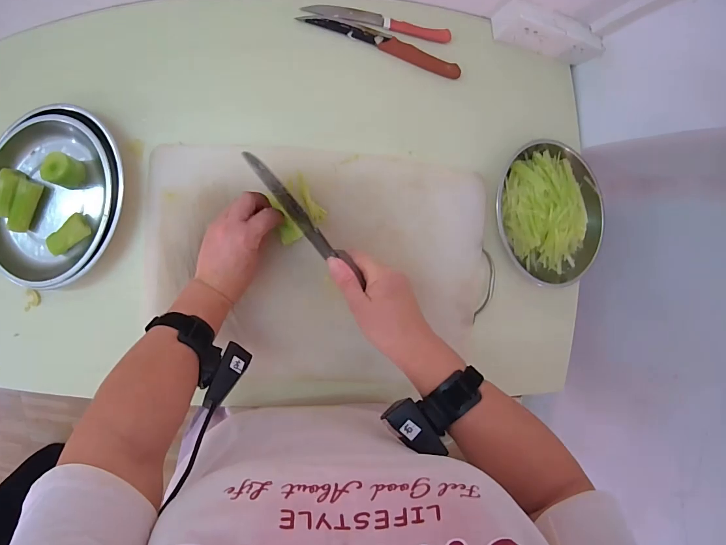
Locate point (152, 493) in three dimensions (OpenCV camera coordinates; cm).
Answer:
(-14.5, 15.9, 22.4)

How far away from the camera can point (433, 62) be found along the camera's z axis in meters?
0.501

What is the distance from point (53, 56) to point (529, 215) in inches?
28.43

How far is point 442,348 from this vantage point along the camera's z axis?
14.64 inches

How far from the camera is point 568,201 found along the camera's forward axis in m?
0.510

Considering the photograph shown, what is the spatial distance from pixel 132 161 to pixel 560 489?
59.7 centimetres

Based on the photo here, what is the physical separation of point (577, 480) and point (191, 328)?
38.6cm

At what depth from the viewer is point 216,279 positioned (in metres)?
0.407

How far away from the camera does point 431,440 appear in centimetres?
34.5

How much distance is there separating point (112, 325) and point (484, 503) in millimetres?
477

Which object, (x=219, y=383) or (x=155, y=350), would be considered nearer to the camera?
(x=155, y=350)

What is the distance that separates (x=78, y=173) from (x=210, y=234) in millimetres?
215

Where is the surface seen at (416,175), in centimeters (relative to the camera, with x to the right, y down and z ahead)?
(7.1, -12.6, 50.7)

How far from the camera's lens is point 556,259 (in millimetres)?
555

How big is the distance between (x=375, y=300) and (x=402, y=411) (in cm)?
10.6

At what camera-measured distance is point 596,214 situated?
1.810 ft

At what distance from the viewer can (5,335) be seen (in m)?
0.417

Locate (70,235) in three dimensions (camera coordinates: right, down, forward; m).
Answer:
(-0.368, -0.055, 0.410)

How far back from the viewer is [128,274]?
0.447 meters
